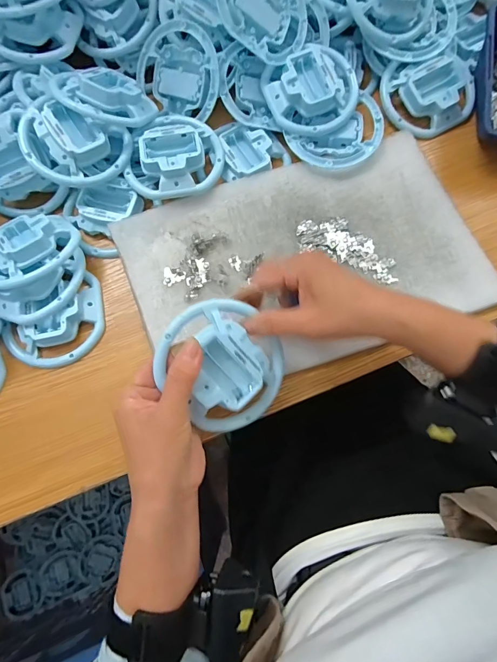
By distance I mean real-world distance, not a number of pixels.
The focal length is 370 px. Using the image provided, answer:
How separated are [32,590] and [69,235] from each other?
949 millimetres

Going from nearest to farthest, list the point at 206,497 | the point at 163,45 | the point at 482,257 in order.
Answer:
the point at 206,497 < the point at 482,257 < the point at 163,45

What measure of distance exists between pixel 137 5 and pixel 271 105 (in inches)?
7.08

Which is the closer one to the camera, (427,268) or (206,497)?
(206,497)

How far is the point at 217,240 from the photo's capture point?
379mm

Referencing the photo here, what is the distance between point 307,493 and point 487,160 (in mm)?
414

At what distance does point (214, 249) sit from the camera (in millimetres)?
378

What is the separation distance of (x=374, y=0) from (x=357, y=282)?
319 mm

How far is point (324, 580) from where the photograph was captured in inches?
11.50

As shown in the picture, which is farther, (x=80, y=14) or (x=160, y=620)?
(x=80, y=14)

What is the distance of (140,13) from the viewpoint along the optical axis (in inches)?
15.92

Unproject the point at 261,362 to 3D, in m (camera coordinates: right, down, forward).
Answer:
(0.011, 0.025, 0.302)

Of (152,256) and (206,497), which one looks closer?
(206,497)

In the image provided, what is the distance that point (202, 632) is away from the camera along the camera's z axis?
0.262 m

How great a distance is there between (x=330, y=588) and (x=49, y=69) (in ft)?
1.802

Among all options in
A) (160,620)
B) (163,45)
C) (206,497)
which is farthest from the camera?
(163,45)

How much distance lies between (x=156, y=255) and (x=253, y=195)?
0.118 meters

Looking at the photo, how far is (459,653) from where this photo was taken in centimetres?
17.1

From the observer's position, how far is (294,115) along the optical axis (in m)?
0.405

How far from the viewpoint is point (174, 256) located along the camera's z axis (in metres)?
0.379

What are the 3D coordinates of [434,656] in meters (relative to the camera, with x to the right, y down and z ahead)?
(0.086, 0.152, 0.174)

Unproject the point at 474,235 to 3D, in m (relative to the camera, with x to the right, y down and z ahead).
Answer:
(0.225, -0.095, 0.373)

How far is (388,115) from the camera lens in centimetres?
41.4
